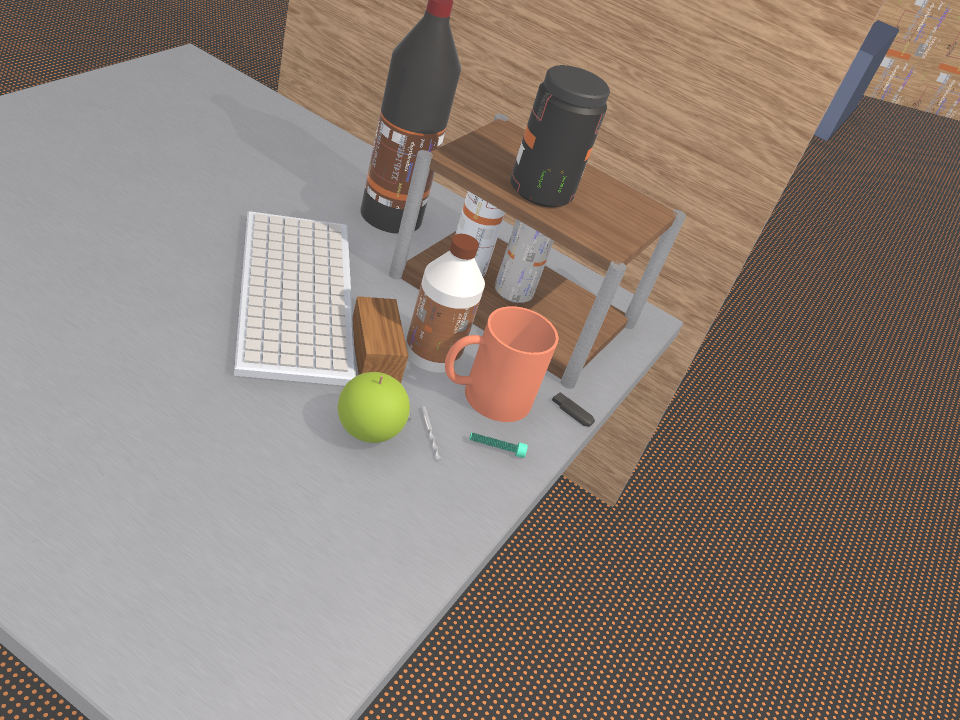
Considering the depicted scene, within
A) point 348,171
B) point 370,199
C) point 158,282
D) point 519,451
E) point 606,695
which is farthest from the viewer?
point 606,695

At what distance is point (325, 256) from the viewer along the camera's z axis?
1.179 meters

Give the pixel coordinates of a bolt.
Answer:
(501, 444)

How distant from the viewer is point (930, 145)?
391.5 cm

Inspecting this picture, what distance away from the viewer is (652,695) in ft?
5.171

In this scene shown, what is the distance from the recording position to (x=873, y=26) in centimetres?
372.5

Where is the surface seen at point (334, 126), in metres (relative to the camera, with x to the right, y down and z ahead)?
(-0.228, -0.365, 1.464)

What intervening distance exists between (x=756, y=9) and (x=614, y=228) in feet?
1.535

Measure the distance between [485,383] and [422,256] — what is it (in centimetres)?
27.2

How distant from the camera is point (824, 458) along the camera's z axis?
2171mm

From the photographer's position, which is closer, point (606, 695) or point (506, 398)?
point (506, 398)

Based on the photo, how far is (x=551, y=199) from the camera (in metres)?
1.068

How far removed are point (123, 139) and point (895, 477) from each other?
5.934 feet

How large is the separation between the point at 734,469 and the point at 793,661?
470 millimetres

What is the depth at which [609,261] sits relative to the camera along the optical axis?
1.029 meters

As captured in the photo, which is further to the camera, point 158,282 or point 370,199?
point 370,199

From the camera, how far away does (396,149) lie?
1.204m

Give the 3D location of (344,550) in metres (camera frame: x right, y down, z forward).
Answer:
(-0.126, 0.177, 0.872)
